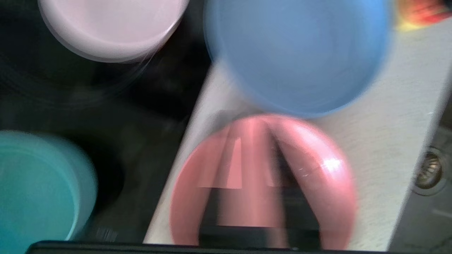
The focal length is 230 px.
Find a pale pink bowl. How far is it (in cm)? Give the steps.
Pixel: (316, 159)
Opposite edges: (178, 178), (353, 183)
Apparent size = √((353 − 178)² + (183 − 178)²) = 175 px
Physical size ≈ 20.1 cm
Distance from the camera = focal length × physical size / apparent size = 230 × 20.1 / 175 = 26.4 cm
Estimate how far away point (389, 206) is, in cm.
29.6
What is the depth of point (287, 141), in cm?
27.0
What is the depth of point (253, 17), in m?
0.271
